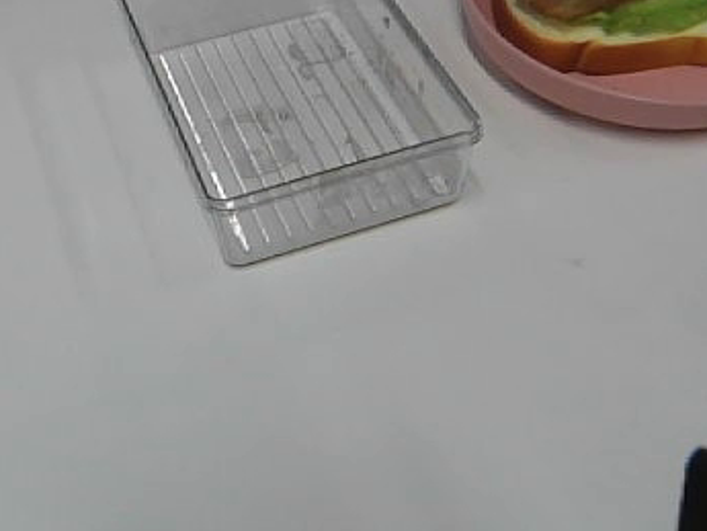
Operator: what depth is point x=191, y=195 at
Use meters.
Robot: 0.502 meters.
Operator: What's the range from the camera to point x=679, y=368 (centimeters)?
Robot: 43.6 centimeters.
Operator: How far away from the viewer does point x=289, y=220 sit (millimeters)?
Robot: 463 millimeters.
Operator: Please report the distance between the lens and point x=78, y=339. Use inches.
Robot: 17.5 inches.
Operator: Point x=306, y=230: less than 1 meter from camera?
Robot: Yes.
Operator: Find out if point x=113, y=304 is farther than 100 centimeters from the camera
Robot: No.
